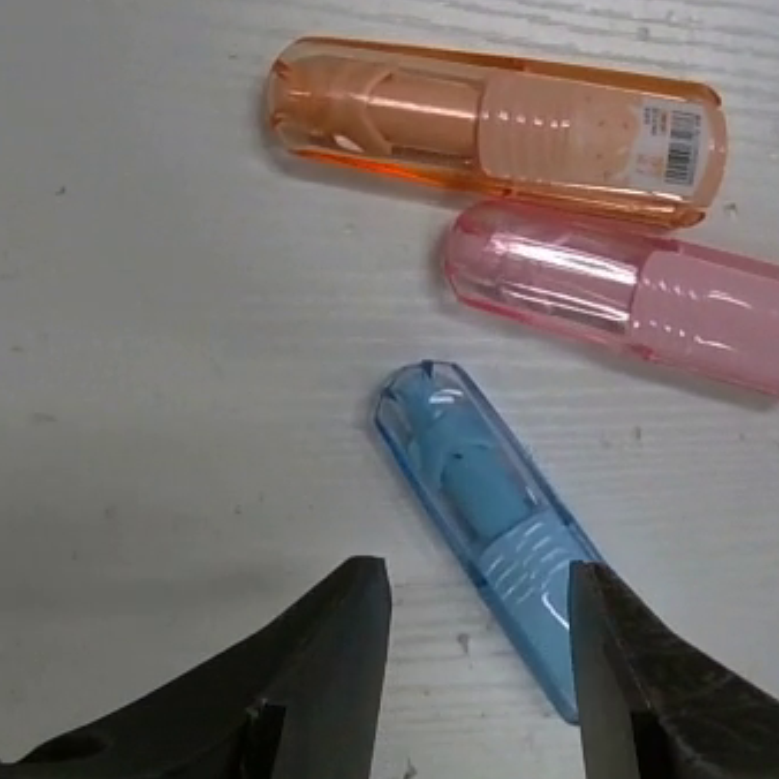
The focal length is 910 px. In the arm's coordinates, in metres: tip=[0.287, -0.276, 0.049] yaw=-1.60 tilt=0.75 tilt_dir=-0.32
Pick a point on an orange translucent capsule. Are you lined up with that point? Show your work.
Orange translucent capsule: at (494, 130)
Where the gripper would land if it went straight down: (442, 536)
Offset right in the image: about 0.010 m
Offset up in the image: about 0.076 m
Image right, in the arm's axes = (cos(yaw), sin(yaw)) = (cos(-1.60), sin(-1.60)) = (-0.029, -1.000)
Image up, in the arm's axes = (-sin(yaw), cos(yaw)) = (1.000, -0.029)
Move = offset right * image right + offset up * image up = 0.010 * (-0.029, -1.000) + 0.076 * (1.000, -0.029) = (0.076, -0.012) m
New position = tip + move = (0.287, -0.276) + (0.076, -0.012) = (0.363, -0.288) m
Distance to move = sqrt(0.076^2 + (-0.012)^2) = 0.077 m
Lined up (within 0.02 m)? 0.077 >= 0.02, so no
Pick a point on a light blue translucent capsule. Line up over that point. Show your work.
Light blue translucent capsule: at (487, 519)
Where the gripper would land if it went straight down: (442, 536)
Offset right in the image: about 0.008 m
Offset up in the image: about 0.004 m
Image right, in the arm's axes = (cos(yaw), sin(yaw)) = (cos(-1.60), sin(-1.60)) = (-0.029, -1.000)
Image up, in the arm's axes = (-sin(yaw), cos(yaw)) = (1.000, -0.029)
Move = offset right * image right + offset up * image up = 0.008 * (-0.029, -1.000) + 0.004 * (1.000, -0.029) = (0.004, -0.008) m
New position = tip + move = (0.287, -0.276) + (0.004, -0.008) = (0.291, -0.284) m
Distance to move = sqrt(0.004^2 + (-0.008)^2) = 0.009 m
Lined up before the move (within 0.02 m)? 0.009 < 0.02, so yes
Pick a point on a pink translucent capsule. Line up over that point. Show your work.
Pink translucent capsule: at (644, 300)
Where the gripper would land if it went straight down: (442, 536)
Offset right in the image: about 0.040 m
Offset up in the image: about 0.046 m
Image right, in the arm's axes = (cos(yaw), sin(yaw)) = (cos(-1.60), sin(-1.60)) = (-0.029, -1.000)
Image up, in the arm's axes = (-sin(yaw), cos(yaw)) = (1.000, -0.029)
Move = offset right * image right + offset up * image up = 0.040 * (-0.029, -1.000) + 0.046 * (1.000, -0.029) = (0.045, -0.041) m
New position = tip + move = (0.287, -0.276) + (0.045, -0.041) = (0.332, -0.317) m
Distance to move = sqrt(0.045^2 + (-0.041)^2) = 0.061 m
Lined up before the move (within 0.02 m)? 0.061 >= 0.02, so no
